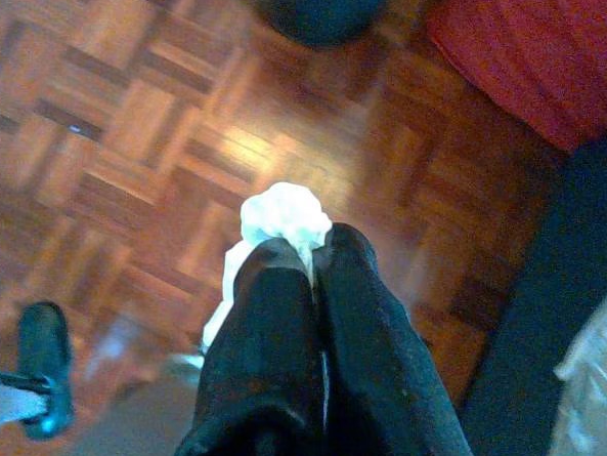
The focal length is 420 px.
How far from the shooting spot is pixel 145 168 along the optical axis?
671mm

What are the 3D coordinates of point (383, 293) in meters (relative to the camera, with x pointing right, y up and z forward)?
(0.013, -0.011, 0.069)

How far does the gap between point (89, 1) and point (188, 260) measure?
45.1 cm

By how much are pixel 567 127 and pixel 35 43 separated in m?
0.861

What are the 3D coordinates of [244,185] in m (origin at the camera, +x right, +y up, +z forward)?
(-0.097, 0.069, 0.676)

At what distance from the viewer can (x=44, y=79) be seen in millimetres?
663

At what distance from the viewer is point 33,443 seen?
679mm

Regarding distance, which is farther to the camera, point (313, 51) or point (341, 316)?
point (313, 51)

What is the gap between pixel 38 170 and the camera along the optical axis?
67.0 centimetres

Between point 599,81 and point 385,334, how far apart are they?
62.6 centimetres

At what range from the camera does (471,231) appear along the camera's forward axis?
2.254 feet

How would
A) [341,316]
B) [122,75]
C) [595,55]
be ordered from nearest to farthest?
[341,316], [595,55], [122,75]

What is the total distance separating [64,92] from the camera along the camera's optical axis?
664 mm

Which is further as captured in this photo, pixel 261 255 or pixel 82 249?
pixel 82 249

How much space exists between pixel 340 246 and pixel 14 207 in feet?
2.510

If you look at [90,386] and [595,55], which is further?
[90,386]

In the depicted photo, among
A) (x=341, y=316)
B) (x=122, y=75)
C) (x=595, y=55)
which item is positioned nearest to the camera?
(x=341, y=316)

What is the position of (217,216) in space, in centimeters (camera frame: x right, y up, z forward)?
(-14.0, 1.8, 67.6)

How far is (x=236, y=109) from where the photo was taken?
26.42 inches

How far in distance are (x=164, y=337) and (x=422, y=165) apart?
0.508 metres

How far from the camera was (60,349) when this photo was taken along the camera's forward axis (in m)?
0.577

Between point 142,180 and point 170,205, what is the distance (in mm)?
61

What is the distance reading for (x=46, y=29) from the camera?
25.94 inches
